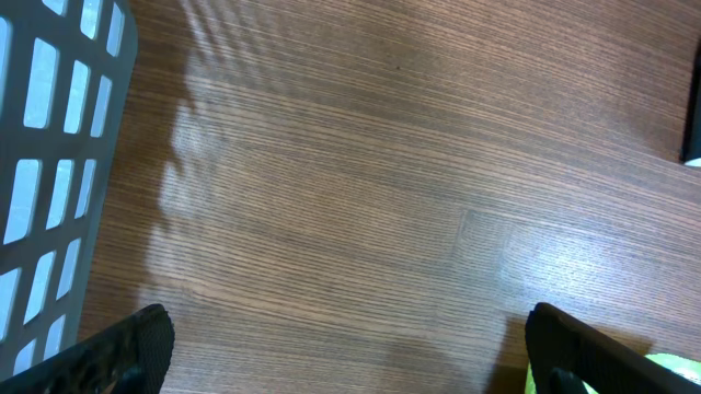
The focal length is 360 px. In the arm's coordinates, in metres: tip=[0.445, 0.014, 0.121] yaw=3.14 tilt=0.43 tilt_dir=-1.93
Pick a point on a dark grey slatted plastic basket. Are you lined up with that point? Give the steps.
Dark grey slatted plastic basket: at (67, 37)
Where the gripper would land: (317, 239)
Offset right in the image ≈ -0.101 m
Offset up in the image ≈ 0.092 m
Image right, in the arm's axes = (cos(yaw), sin(yaw)) = (cos(3.14), sin(3.14)) = (-1.000, 0.002)
Image up, in the arm's axes = (-sin(yaw), cos(yaw)) = (-0.002, -1.000)
Move = offset right · image right + offset up · image up = -0.101 · (-1.000, 0.002) + 0.092 · (-0.002, -1.000) = (0.101, -0.092) m
Goal = tip + move = (0.445, 0.014) + (0.101, -0.092) = (0.546, -0.078) m
Distance to move = √(0.101² + (-0.092)²) = 0.137 m
Lined up (within 0.02 m)? 0.137 ≥ 0.02, so no
